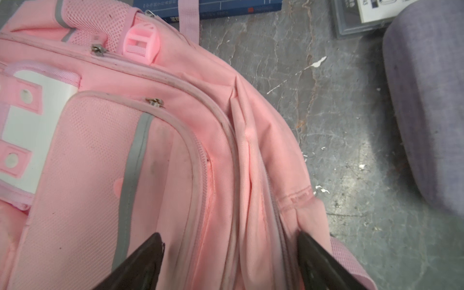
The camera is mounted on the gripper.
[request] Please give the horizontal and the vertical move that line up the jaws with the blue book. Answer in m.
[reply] left 0.017, up 0.136
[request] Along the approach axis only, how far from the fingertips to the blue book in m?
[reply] 0.171
